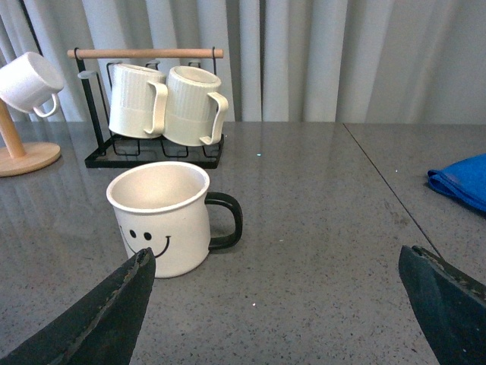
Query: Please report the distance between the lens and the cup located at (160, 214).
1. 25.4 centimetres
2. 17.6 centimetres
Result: 1
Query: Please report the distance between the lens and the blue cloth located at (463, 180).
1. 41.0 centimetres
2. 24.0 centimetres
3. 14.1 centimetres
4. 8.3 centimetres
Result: 1
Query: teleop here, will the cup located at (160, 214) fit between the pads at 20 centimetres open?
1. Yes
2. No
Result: 1
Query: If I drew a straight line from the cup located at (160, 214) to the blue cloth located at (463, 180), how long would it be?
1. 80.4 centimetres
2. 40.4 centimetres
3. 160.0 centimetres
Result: 2
